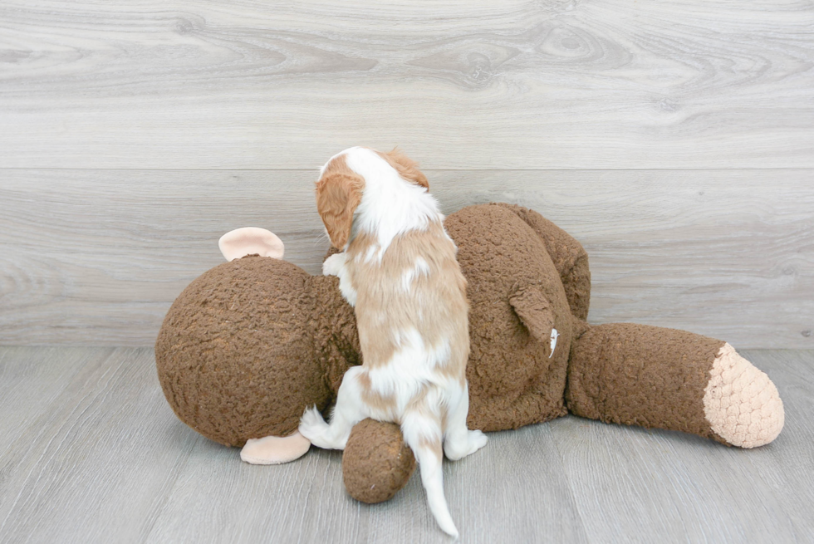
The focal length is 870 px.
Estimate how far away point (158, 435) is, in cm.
94.6
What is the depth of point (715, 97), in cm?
102.1
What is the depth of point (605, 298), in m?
1.095
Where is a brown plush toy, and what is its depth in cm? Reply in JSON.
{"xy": [509, 368], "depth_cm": 90.9}
